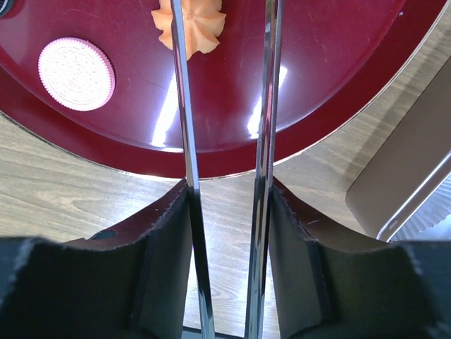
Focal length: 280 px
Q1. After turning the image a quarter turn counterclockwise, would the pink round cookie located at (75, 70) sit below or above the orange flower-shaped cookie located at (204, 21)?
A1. below

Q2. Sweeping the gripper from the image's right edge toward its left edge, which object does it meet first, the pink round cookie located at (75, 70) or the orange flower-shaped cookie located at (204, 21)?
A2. the orange flower-shaped cookie

